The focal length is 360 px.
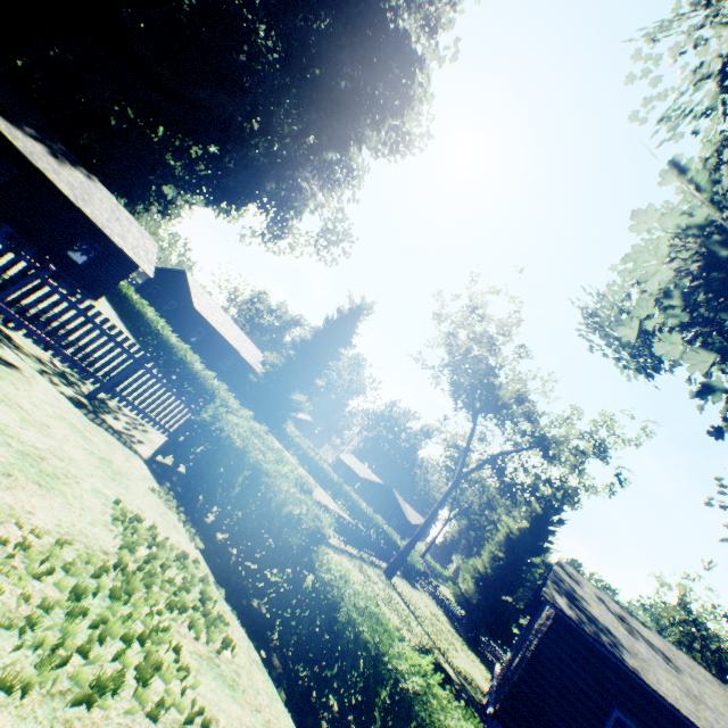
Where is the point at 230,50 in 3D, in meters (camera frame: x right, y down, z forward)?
(-6.70, -15.70, 18.23)

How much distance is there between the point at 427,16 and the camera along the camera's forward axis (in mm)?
15945

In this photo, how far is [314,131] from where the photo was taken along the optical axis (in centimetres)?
1625

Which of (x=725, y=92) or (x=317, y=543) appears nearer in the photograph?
(x=317, y=543)

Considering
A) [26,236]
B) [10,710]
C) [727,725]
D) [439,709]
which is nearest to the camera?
[10,710]

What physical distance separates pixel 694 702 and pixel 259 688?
12.7 meters

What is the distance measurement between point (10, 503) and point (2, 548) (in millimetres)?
524

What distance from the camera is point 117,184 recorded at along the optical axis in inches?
1748

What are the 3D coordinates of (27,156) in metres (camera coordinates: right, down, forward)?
(-17.20, -10.62, 18.62)

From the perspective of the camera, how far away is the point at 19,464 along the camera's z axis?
308cm

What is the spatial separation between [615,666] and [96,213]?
1235 inches

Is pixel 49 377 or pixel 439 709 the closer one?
pixel 439 709

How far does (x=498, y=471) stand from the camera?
989 inches

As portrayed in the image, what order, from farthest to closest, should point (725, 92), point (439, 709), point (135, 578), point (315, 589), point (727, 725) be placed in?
point (727, 725), point (725, 92), point (315, 589), point (439, 709), point (135, 578)

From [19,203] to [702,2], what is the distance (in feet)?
96.8

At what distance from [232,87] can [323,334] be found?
84.0 feet

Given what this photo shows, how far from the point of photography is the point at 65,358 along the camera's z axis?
7.35m

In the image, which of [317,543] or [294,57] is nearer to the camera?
[317,543]

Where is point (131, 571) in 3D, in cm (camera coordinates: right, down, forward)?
(-193, 172, 301)

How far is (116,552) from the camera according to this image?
10.0 feet

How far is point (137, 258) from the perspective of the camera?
23500 millimetres

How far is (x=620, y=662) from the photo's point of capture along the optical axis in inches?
366

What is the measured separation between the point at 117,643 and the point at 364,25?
1765cm
